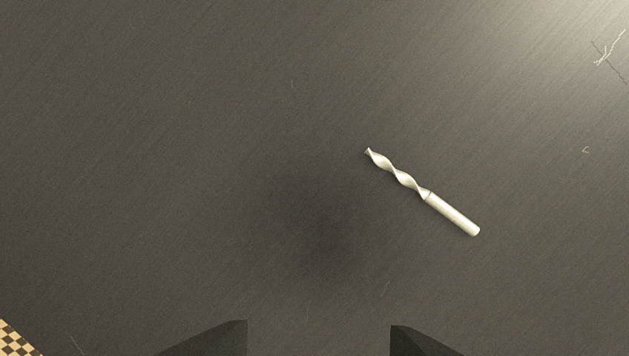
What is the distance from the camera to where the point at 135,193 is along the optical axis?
21.6 cm

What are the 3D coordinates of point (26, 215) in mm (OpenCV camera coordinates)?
(-148, 19, 219)

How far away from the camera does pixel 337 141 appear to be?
21.1 centimetres

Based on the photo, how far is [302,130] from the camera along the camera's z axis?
0.211 meters

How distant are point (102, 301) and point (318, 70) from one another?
0.161 meters

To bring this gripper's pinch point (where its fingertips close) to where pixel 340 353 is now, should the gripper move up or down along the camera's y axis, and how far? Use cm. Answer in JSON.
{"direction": "down", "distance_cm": 2.9}

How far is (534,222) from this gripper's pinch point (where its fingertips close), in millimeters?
126

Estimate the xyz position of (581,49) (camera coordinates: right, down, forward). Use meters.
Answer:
(0.128, -0.062, 0.204)

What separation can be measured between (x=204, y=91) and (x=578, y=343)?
0.224 m

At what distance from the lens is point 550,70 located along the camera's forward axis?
0.205m

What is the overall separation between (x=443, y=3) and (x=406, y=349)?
0.161m

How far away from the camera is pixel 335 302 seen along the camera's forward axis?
215 millimetres

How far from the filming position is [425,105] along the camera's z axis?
0.208 meters

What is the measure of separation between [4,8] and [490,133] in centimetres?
25.0

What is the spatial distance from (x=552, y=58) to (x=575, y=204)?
0.234 ft

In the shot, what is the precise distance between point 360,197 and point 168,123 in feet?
0.337

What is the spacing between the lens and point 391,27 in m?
0.207

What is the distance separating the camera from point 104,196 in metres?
0.217

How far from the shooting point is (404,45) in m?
0.207

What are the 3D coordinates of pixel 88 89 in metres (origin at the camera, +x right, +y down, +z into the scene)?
(-0.114, -0.045, 0.215)

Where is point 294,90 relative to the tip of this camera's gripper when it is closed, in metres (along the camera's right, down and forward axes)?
(-0.011, -0.103, 0.057)

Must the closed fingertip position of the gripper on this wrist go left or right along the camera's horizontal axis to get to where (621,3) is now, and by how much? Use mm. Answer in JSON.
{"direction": "right", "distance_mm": 144}
